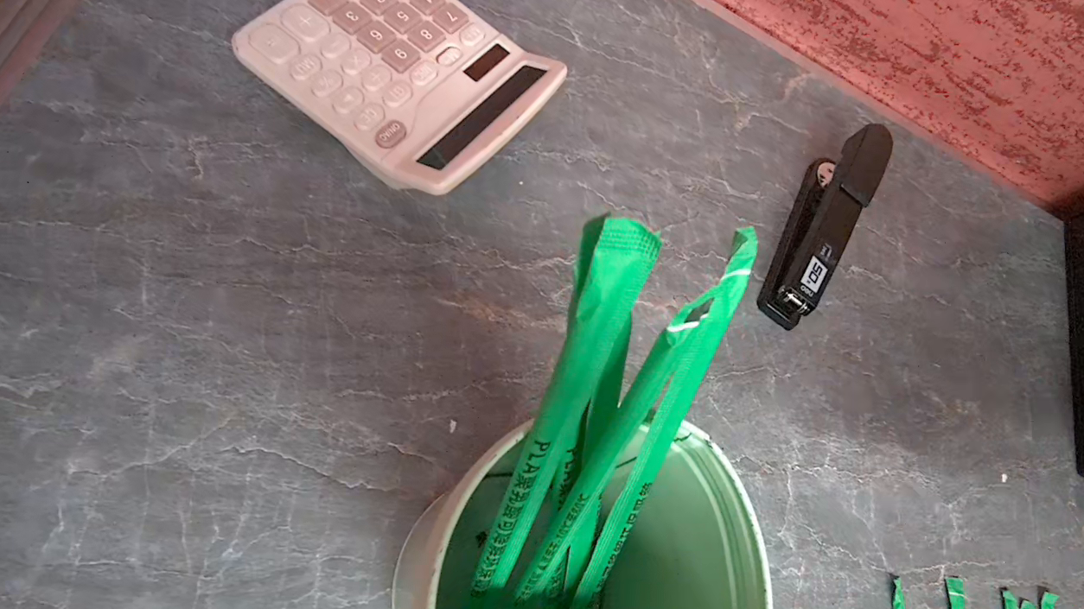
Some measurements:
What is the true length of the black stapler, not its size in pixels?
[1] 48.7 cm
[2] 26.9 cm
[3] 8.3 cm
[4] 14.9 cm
4
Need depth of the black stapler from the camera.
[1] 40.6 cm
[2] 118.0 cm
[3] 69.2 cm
1
